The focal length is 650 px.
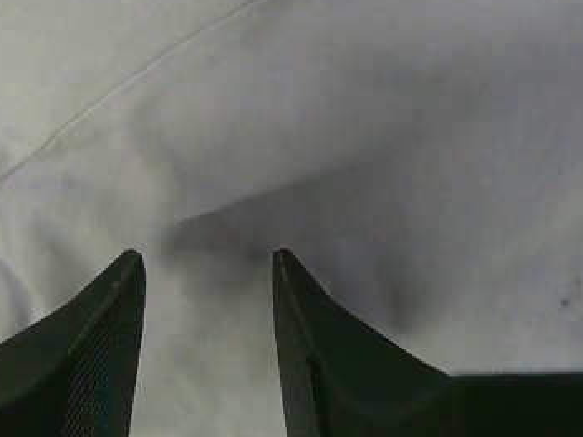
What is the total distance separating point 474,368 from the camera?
0.521 ft

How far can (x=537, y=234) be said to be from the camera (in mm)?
143

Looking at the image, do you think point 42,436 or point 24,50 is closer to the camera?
point 42,436

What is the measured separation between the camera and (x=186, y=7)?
134 mm

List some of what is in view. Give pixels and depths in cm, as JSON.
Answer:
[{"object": "cloth", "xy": [360, 76], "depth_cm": 13.3}]

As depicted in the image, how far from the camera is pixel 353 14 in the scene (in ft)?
0.420

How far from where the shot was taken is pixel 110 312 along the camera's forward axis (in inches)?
4.24

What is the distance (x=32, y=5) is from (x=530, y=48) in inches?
4.08

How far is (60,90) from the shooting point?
0.491ft

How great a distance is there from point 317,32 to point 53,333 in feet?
0.255

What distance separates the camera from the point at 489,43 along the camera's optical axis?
0.124 meters

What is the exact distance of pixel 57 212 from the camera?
0.548 ft

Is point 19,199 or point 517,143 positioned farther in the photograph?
point 19,199

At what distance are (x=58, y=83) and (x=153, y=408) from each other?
0.318 ft

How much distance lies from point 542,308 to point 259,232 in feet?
0.215

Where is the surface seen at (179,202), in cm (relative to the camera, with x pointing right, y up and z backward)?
(-2.8, 0.4, -15.8)

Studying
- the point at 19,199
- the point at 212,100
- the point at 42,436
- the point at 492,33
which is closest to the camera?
the point at 42,436

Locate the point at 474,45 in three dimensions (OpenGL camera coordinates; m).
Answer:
(0.034, 0.033, -0.124)
